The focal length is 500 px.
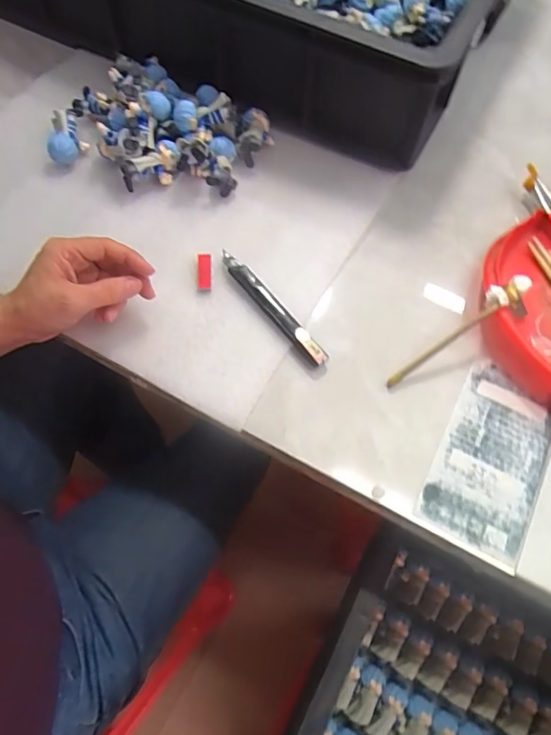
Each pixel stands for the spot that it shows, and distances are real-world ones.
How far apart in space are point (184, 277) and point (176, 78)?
0.260 metres

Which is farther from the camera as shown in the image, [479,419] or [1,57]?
[1,57]

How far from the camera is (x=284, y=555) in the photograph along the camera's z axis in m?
1.094

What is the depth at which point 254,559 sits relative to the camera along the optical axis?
1.107 m

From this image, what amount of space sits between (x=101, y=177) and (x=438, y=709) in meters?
0.653

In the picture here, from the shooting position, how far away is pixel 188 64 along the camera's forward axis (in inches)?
21.10

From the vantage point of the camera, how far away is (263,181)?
520 millimetres

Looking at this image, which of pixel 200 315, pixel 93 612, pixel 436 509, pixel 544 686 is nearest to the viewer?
pixel 436 509

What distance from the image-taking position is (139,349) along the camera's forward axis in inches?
16.53

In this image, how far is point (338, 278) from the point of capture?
0.466 meters

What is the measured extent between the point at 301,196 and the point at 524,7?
48.8 centimetres

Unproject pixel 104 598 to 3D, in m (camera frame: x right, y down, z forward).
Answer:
(-0.169, 0.229, 0.498)

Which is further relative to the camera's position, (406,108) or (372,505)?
(406,108)

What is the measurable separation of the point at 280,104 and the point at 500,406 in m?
0.372

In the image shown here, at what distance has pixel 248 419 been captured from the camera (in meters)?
0.402

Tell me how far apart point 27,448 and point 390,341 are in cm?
45.5

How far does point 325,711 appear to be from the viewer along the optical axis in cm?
43.8

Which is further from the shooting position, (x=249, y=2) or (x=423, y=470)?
(x=249, y=2)

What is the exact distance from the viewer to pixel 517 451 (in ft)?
1.302

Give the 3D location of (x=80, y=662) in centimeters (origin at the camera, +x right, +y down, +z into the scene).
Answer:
(-17.9, 27.0, 45.8)

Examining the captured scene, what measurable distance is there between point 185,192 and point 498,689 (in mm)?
612

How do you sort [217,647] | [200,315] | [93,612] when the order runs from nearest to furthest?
[200,315] → [93,612] → [217,647]

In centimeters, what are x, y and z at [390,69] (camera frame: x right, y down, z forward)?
(9.9, -25.7, 43.2)
